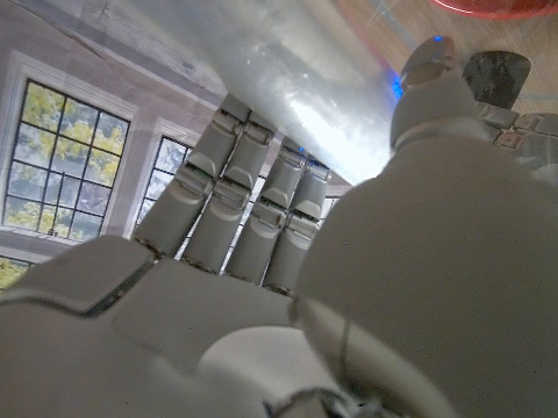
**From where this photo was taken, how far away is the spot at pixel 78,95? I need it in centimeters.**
44.1

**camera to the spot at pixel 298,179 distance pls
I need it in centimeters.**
12.3

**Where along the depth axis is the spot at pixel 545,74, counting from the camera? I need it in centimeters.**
43.4

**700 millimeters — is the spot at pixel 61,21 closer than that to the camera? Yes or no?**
Yes

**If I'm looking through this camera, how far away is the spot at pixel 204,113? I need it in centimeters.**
56.3

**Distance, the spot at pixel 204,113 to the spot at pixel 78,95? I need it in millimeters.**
233

